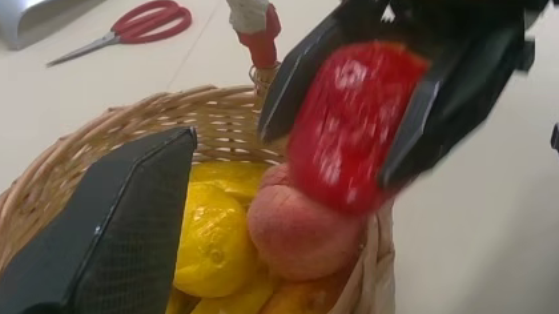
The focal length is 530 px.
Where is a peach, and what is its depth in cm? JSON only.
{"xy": [305, 241], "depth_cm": 22.4}
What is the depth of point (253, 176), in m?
0.316
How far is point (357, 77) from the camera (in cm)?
15.3
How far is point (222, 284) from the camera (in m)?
0.247
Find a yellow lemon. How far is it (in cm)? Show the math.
Position in the image: (216, 258)
Opposite edges: (211, 297), (227, 195)
Size in the image = sqrt((227 - 211)^2 + (297 - 195)^2) = 103 px
Real size ≈ 5.0 cm
Distance = focal length * real size / size in the image = 530 * 5.0 / 103 = 25.7 cm
